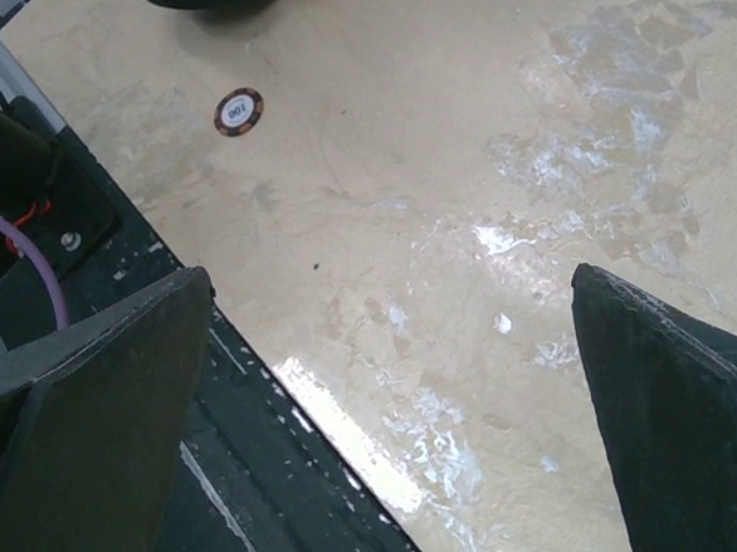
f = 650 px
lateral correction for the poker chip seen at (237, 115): Left: 10.9cm
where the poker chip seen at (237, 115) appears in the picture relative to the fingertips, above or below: Above
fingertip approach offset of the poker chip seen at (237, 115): 28.3cm
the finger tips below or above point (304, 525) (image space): Above
